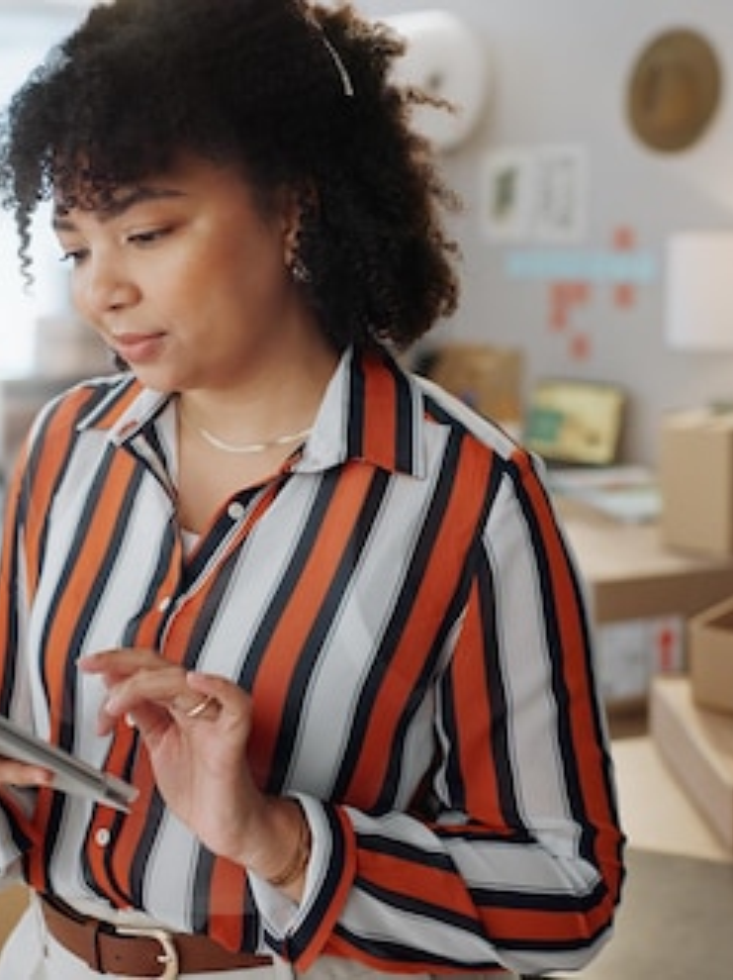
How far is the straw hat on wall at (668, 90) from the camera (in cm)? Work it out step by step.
Opposite edges: (673, 27), (673, 155)
True span ≈ 39.0 cm
Span in pixels = 155 − 27 = 128 px
Focal length ≈ 1470 px
Distance from the camera = focal length × true span ÷ span in pixels = 1470 × 39.0 ÷ 128 = 447.9 cm
